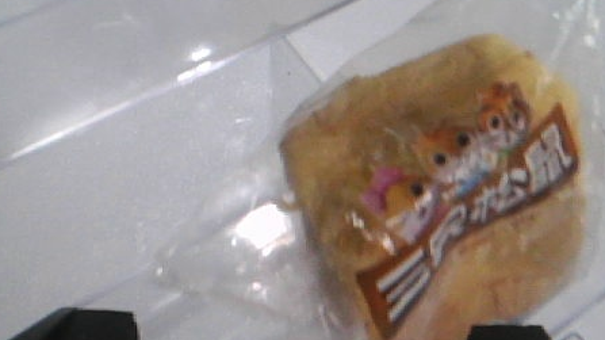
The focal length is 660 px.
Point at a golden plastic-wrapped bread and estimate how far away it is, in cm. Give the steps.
Location: (435, 175)
Opposite edges: (321, 251), (580, 149)
Apparent size = sqrt((580 - 321)^2 + (251 - 149)^2) = 278 px
True size: about 6.5 cm
Depth = focal length * true size / apparent size = 660 * 6.5 / 278 = 15.4 cm
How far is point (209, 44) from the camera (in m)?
0.383
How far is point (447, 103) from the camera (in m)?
0.148
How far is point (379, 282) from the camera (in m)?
0.146
